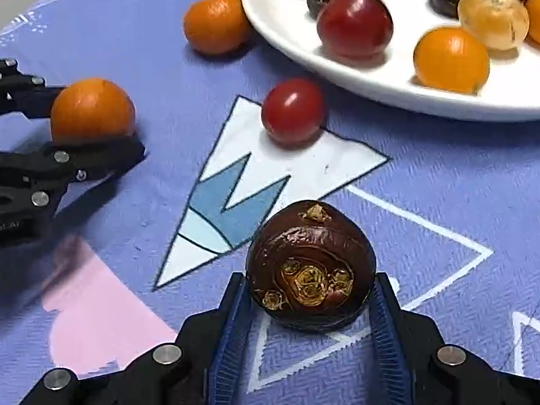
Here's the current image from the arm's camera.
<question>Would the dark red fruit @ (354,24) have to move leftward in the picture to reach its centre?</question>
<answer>yes</answer>
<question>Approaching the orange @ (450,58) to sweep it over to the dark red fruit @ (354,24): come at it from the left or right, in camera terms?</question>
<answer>right</answer>
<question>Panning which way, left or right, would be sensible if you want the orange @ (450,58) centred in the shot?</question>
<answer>right</answer>
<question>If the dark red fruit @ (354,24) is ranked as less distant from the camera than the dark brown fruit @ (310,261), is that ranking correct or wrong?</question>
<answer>wrong</answer>
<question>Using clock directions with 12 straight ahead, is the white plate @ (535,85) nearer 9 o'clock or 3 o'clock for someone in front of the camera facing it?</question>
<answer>9 o'clock</answer>
